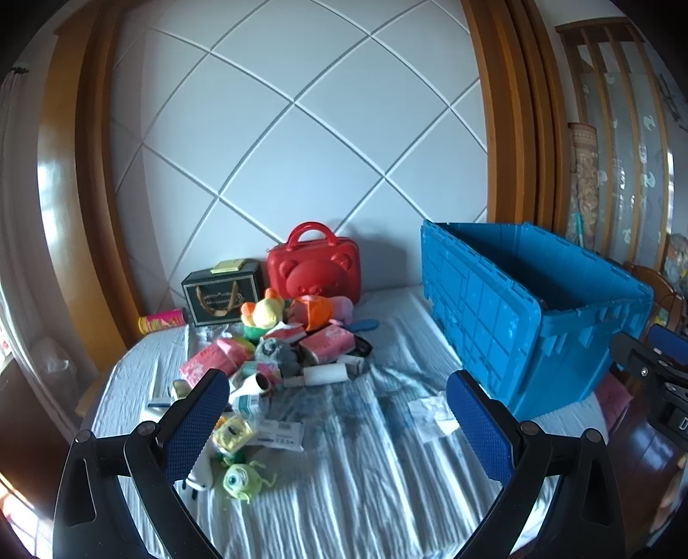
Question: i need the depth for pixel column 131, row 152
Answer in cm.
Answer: Approximately 66.7 centimetres

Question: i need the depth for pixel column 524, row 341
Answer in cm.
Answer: Approximately 28.9 centimetres

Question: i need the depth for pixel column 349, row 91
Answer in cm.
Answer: Approximately 72.6 centimetres

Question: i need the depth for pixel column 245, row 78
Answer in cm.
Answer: Approximately 64.7 centimetres

